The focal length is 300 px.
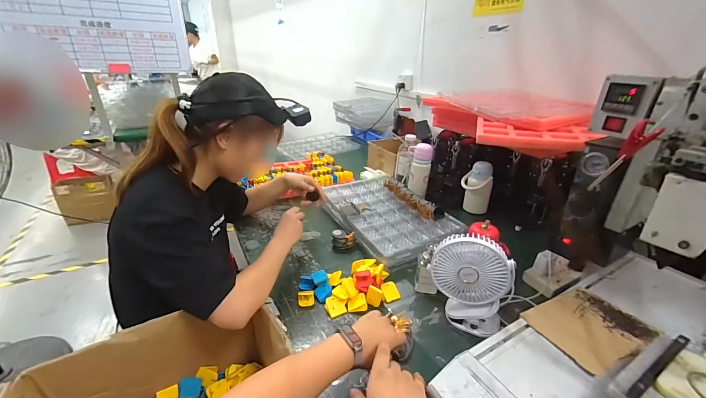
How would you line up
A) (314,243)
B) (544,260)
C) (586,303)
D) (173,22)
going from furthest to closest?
(173,22) → (314,243) → (544,260) → (586,303)

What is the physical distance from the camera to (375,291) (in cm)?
68.7

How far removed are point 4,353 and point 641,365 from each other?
7.431 ft

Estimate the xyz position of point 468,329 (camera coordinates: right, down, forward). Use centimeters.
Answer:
(23.7, 26.6, 62.4)

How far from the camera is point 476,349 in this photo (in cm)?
43.5

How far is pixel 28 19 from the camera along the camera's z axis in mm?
1623

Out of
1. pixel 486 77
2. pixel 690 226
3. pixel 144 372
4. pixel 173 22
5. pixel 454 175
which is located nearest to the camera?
pixel 690 226

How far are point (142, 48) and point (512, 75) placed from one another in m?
2.092

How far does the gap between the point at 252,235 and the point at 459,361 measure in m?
0.706

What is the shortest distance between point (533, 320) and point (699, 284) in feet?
1.047

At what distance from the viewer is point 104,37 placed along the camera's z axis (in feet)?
5.839

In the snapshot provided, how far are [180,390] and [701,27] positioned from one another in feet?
4.303

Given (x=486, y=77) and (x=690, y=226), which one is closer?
(x=690, y=226)

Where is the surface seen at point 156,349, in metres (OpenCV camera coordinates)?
(-0.394, 0.302, 0.611)

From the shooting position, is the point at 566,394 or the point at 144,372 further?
the point at 144,372

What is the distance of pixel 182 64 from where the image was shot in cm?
203.5

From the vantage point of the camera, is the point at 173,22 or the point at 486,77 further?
the point at 173,22

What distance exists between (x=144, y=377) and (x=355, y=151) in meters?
1.420

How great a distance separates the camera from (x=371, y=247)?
83.7cm

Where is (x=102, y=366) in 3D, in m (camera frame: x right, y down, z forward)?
(-0.459, 0.307, 0.558)

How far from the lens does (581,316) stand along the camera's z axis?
1.547 ft

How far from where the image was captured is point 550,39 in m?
1.104

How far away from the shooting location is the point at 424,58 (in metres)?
1.747
